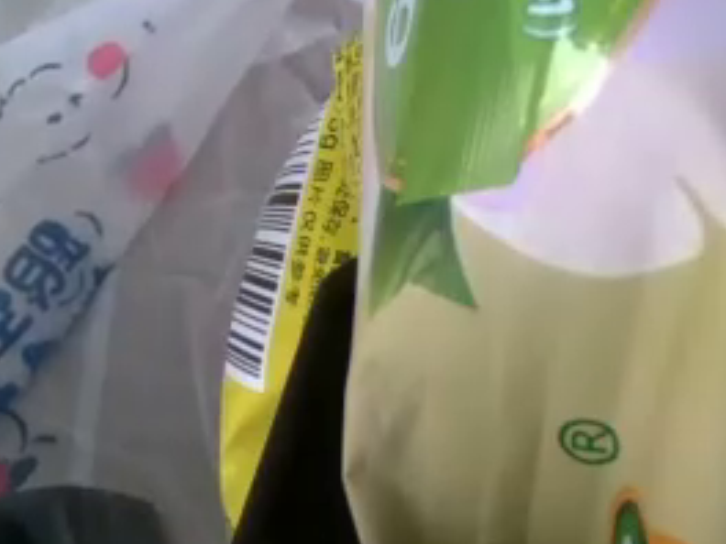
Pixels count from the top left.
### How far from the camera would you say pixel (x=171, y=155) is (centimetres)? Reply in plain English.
Pixel (x=171, y=155) sits about 36.3 cm away.

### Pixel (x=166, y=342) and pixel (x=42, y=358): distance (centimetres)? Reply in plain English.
Just about 4.8 cm.

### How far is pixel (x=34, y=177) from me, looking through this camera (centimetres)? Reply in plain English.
Depth: 32.4 cm.

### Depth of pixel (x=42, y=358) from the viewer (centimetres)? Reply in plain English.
Approximately 34.6 cm.

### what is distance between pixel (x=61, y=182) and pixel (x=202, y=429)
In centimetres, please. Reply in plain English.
Somewhere around 10.6 cm.

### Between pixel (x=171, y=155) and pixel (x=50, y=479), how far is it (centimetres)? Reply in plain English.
Around 13.5 cm.

